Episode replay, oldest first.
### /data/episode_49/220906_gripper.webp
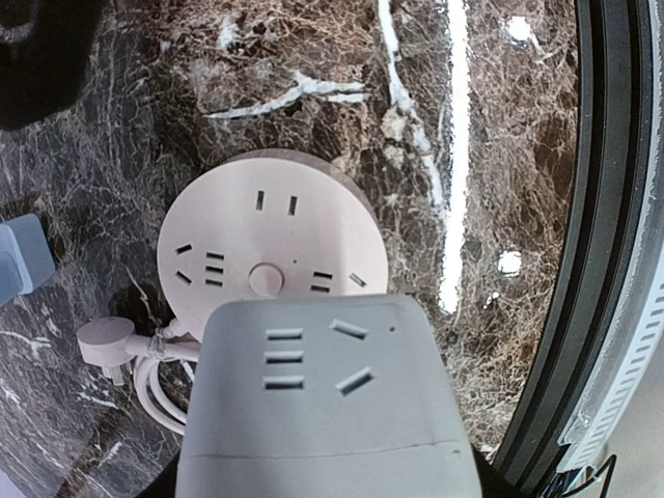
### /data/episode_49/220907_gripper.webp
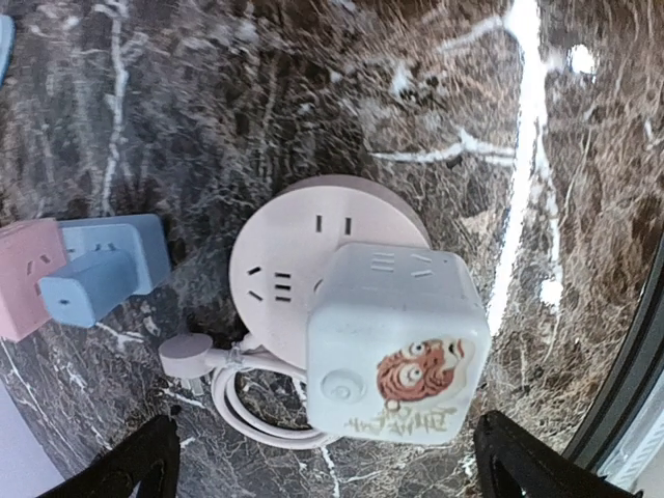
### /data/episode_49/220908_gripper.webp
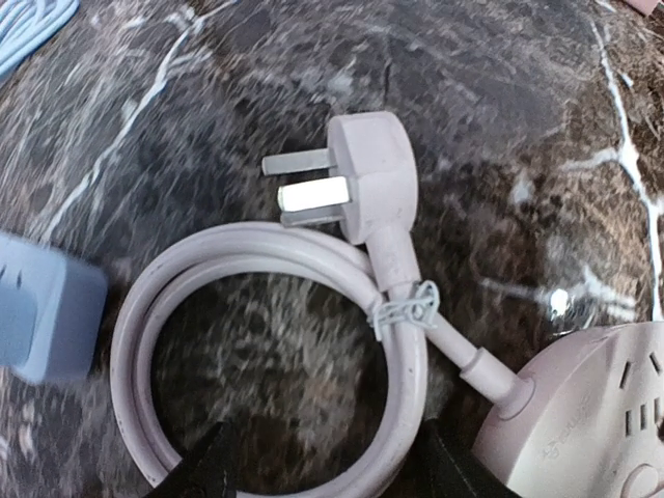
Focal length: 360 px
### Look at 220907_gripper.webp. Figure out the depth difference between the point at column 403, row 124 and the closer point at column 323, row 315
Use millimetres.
57 millimetres.

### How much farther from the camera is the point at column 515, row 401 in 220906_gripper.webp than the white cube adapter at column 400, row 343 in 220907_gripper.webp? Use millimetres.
112 millimetres.

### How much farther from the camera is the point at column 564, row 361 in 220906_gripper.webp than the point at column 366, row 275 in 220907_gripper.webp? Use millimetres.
76 millimetres.

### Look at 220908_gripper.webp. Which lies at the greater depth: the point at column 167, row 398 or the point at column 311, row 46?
The point at column 311, row 46.

